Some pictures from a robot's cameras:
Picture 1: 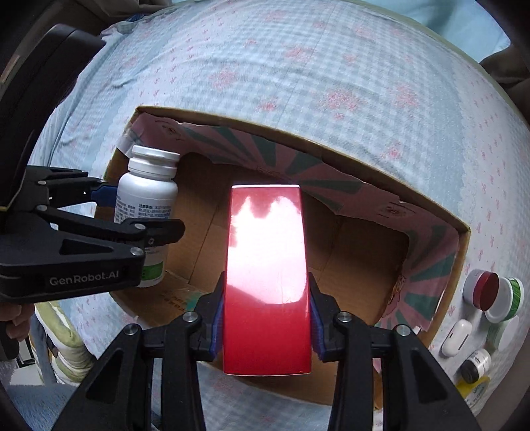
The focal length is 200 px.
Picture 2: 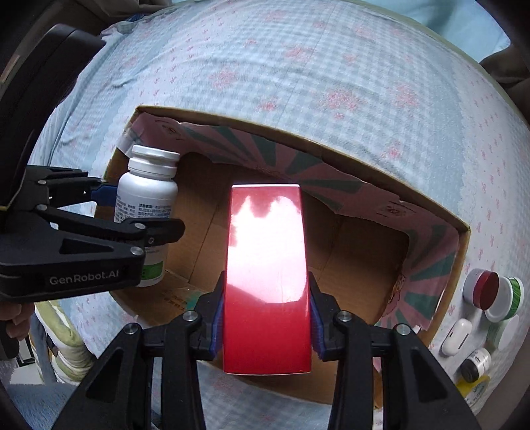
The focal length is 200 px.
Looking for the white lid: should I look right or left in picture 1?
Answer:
left
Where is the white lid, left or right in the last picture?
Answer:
left
